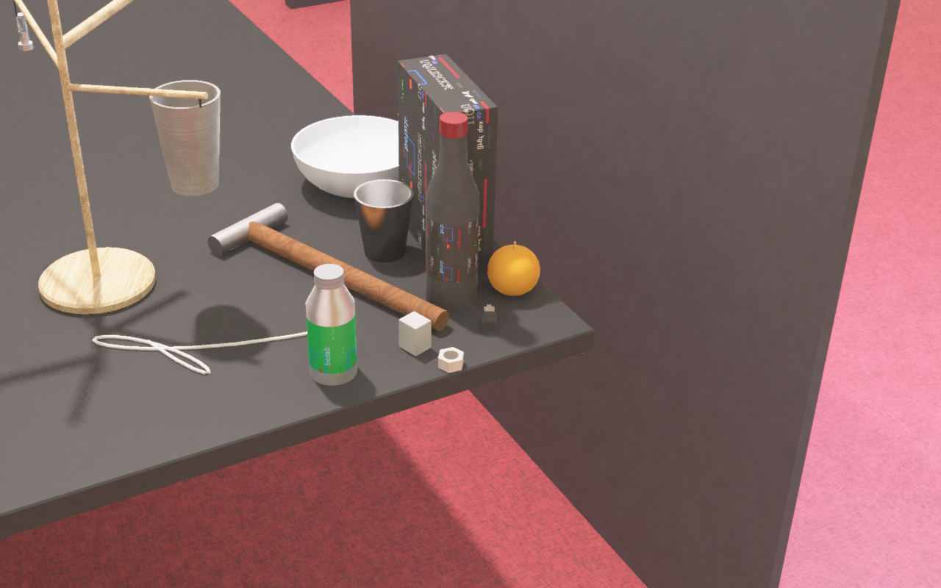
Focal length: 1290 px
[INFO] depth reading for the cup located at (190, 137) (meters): 1.4
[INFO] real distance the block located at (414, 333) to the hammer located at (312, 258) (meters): 0.2
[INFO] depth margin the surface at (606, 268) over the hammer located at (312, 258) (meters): 0.6
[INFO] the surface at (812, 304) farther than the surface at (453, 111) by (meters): 0.2
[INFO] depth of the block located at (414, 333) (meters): 1.4
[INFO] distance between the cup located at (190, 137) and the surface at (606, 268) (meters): 0.9
